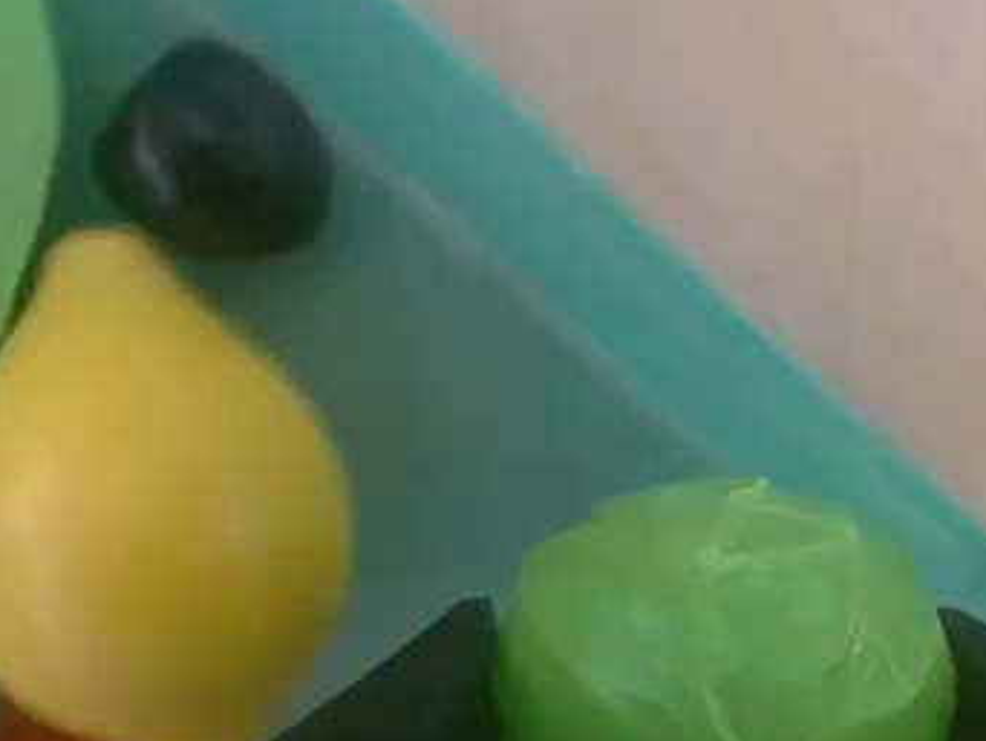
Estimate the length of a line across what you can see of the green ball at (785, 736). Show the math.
Real span ≈ 4.2 cm
Opposite edges: (505, 736), (947, 736)
Span in pixels = 947 - 505 = 442 px
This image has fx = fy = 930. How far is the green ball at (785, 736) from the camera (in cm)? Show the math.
Distance = focal length · real span / span in pixels = 930 · 4.2 / 442 = 8.8 cm
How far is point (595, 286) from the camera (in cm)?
13.5
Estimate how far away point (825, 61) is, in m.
0.135
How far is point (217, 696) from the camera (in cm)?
9.8
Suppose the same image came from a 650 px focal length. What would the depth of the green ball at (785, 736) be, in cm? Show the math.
Distance = focal length · real span / span in pixels = 650 · 4.2 / 442 = 6.2 cm
